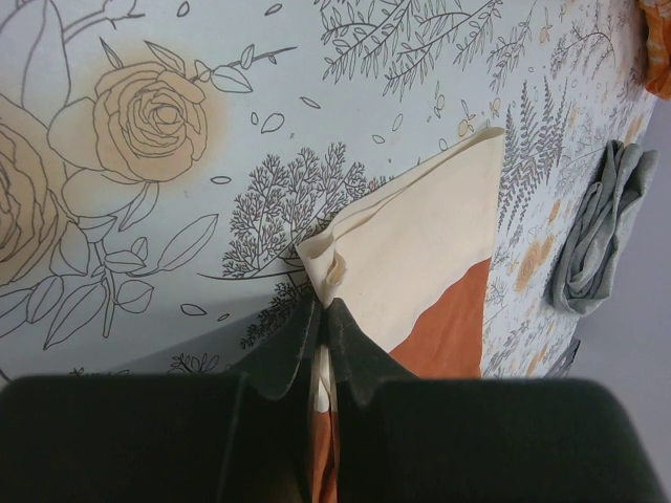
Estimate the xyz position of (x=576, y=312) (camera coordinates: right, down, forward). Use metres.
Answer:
(0.251, 0.058, 0.410)

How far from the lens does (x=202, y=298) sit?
117 mm

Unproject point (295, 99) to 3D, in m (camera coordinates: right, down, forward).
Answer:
(-0.009, -0.045, 0.118)

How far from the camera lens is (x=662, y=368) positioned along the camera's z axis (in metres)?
0.65

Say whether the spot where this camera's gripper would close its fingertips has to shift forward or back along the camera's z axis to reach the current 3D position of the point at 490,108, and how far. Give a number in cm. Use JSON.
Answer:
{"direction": "forward", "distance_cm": 5.6}

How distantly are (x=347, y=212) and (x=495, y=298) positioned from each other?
20.6 cm

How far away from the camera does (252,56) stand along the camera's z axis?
4.09 inches

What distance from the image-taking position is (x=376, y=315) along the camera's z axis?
0.18 metres

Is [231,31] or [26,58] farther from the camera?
[231,31]

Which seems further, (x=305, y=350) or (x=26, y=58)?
(x=305, y=350)

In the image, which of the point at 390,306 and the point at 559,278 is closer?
the point at 390,306

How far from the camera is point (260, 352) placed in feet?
0.30

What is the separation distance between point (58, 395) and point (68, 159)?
0.215ft

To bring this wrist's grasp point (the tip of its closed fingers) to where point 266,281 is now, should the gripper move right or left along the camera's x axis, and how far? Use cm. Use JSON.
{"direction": "left", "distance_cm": 1.8}

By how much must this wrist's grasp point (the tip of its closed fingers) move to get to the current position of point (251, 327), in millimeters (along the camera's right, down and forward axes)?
(-23, 5, -15)

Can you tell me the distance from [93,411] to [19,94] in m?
0.07

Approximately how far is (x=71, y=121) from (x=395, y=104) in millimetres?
108

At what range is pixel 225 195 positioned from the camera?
0.11 metres

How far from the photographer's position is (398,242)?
0.18 meters

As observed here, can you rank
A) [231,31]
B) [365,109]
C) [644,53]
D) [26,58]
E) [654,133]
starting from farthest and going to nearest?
[654,133] → [644,53] → [365,109] → [231,31] → [26,58]

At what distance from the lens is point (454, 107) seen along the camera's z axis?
18.1cm

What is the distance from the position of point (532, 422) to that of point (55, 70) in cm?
9.3

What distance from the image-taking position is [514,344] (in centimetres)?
40.2

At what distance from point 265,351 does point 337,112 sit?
0.260 feet

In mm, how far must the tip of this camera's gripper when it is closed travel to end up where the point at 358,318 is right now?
29

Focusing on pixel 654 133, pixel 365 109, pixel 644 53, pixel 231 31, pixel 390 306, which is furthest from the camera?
pixel 654 133

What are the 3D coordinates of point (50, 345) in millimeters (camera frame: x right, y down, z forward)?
(-62, 20, 91)
